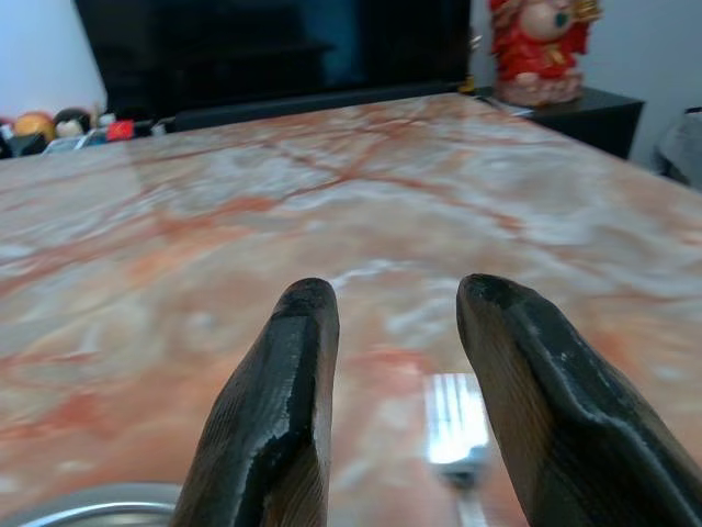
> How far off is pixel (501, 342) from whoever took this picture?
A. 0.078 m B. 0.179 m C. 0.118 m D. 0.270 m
A.
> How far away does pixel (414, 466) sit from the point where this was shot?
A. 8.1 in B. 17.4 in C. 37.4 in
A.
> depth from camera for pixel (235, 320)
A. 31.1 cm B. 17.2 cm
A.
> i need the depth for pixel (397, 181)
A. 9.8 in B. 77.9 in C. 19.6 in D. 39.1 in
C.
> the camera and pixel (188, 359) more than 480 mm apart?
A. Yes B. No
B.
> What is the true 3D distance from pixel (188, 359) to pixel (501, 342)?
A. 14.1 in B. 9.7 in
B.
